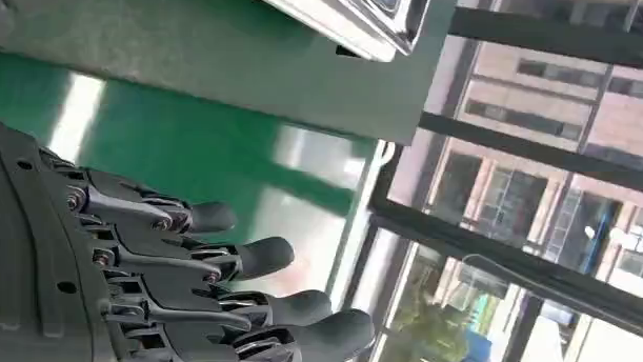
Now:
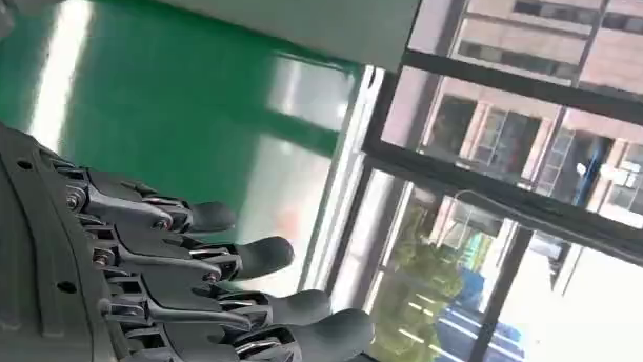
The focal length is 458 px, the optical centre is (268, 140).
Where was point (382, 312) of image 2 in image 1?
out of view
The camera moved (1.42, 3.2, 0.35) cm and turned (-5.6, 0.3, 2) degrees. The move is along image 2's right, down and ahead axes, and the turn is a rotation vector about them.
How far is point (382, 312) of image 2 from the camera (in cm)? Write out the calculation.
Same point in image 1: out of view, so can't triangulate
Depth ≈ 238.9 cm
